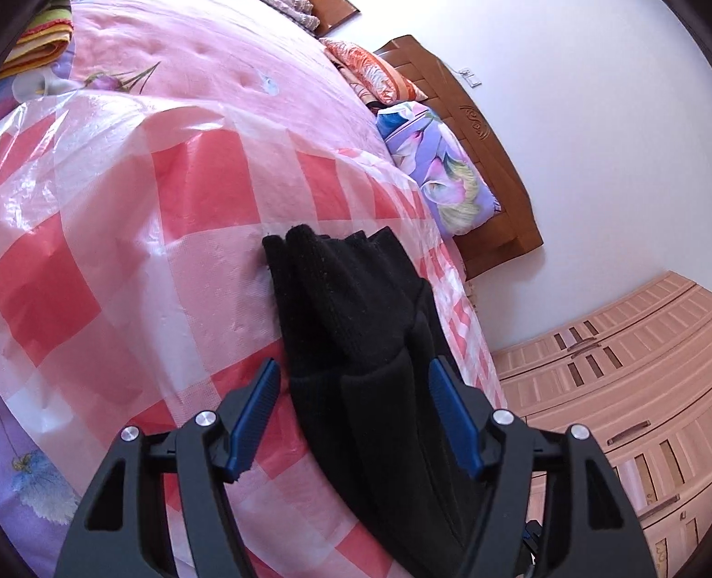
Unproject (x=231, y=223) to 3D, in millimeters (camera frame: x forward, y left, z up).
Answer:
(121, 58, 31)

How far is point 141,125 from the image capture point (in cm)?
9.0

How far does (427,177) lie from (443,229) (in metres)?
0.23

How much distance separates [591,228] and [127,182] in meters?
2.12

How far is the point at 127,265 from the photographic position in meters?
0.08

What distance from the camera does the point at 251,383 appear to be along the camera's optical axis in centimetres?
9.4

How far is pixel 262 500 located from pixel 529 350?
6.367 feet

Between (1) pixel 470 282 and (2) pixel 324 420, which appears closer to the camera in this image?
(2) pixel 324 420

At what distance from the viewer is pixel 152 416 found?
0.251ft

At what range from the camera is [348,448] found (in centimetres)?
12.2

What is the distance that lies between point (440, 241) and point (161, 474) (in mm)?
619

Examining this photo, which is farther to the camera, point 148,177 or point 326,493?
point 326,493

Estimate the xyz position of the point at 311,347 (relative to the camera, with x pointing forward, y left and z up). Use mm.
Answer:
(130, 21, -28)

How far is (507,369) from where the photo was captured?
1557 millimetres

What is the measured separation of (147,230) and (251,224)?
0.05m

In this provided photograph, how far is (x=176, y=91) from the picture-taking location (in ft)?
0.73

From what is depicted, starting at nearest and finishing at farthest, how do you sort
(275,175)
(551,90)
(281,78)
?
(275,175) → (281,78) → (551,90)

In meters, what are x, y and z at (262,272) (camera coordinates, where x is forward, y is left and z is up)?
(0.132, 0.045, 0.008)

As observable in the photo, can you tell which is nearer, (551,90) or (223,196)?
(223,196)

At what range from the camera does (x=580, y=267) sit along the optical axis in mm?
1449

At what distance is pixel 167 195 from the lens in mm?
98

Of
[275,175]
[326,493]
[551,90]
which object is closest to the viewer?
[326,493]

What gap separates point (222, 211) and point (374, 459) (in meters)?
0.14
